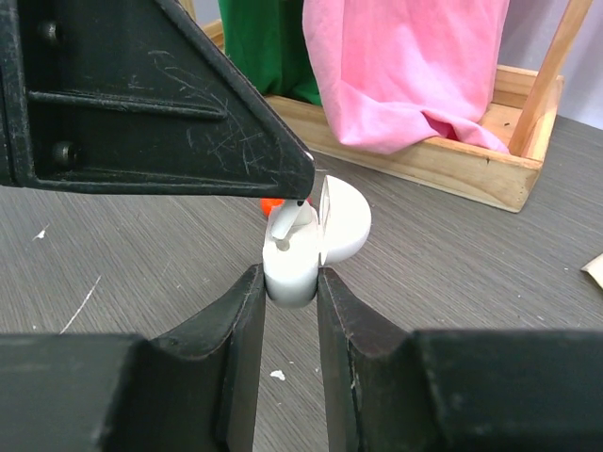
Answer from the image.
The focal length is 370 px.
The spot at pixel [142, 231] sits 36 cm from the camera.
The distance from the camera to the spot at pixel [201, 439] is 6 cm.
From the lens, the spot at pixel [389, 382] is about 5 cm away.
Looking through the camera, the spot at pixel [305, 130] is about 44 cm away.
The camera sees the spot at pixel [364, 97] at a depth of 36 cm.
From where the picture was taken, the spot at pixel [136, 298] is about 30 cm away.
